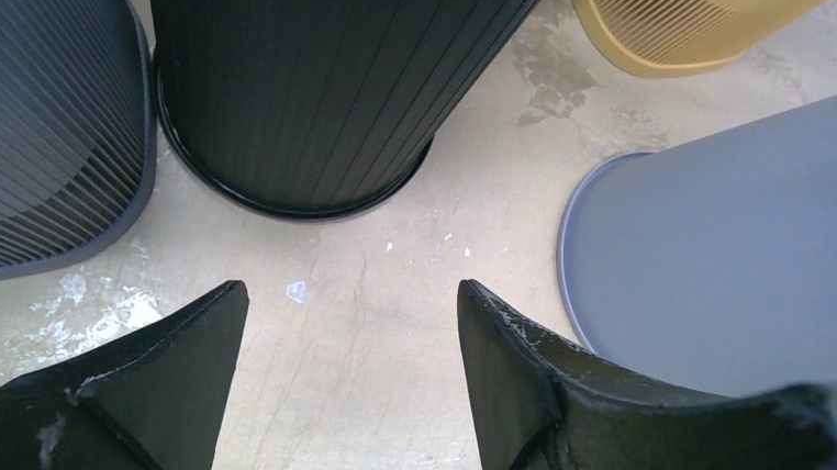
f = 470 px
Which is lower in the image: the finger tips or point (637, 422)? Point (637, 422)
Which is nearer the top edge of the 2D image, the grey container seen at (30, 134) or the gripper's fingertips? The grey container seen at (30, 134)
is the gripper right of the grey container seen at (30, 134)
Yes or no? Yes
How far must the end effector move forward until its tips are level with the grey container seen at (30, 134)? 7.8 cm
